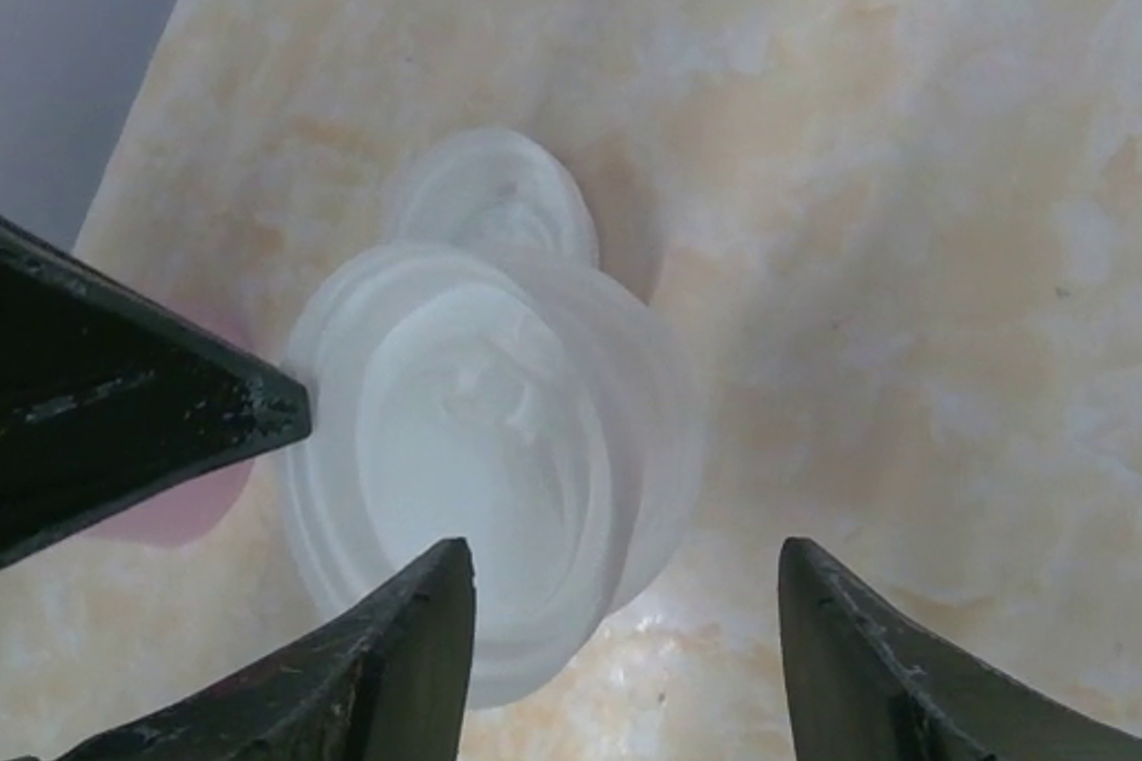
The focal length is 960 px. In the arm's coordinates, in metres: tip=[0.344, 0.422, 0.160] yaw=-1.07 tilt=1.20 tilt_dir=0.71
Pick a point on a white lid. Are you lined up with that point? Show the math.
White lid: pixel (484, 191)
Going straight down, the gripper lands at: (870, 619)
Error right in the image ≈ -0.131 m
Error up in the image ≈ 0.159 m
Image right, in the arm's axes = (cos(yaw), sin(yaw)) = (cos(-1.07), sin(-1.07)) = (0.480, -0.877)
Image up, in the arm's axes = (-sin(yaw), cos(yaw)) = (0.877, 0.480)
Move = error right · image right + error up · image up = -0.131 · (0.480, -0.877) + 0.159 · (0.877, 0.480) = (0.077, 0.191) m
New position = tip + move = (0.344, 0.422) + (0.077, 0.191) = (0.421, 0.613) m
Length of the move = √(0.077² + 0.191²) = 0.206 m
Lined up (within 0.02 m)? 0.206 ≥ 0.02, so no
